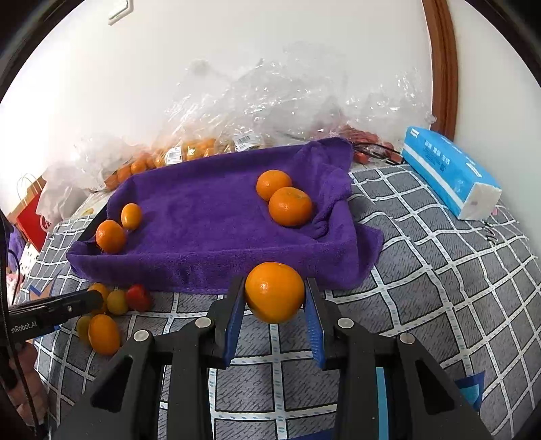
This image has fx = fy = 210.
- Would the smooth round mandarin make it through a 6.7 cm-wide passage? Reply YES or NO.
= YES.
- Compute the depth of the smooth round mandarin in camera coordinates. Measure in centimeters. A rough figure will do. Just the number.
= 10
